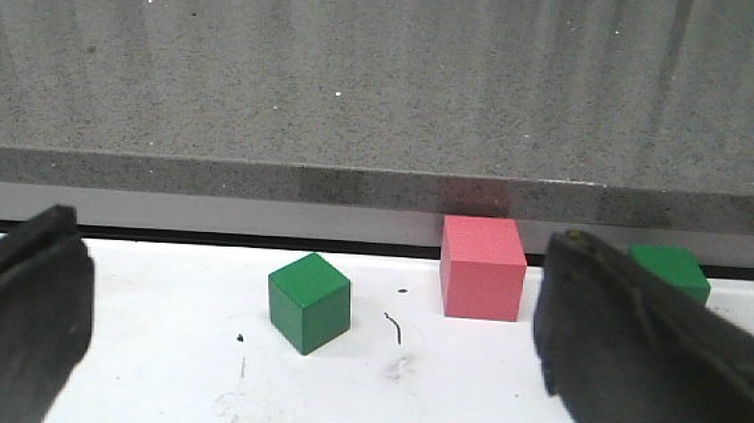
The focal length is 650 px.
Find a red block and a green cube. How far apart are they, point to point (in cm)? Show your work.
Red block: pixel (483, 263), depth ≈ 51.7 cm
Green cube: pixel (309, 291), depth ≈ 50.1 cm
Gap in the image plane ≈ 13.8 cm
Depth gap = 51.7 - 50.1 = 1.6 cm
Total distance = √(gap in the image plane² + depth gap²) = √(13.8² + 1.6²) = 13.9 cm
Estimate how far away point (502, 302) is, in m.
0.535
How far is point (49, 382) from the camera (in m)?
0.090
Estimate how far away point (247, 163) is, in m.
0.583
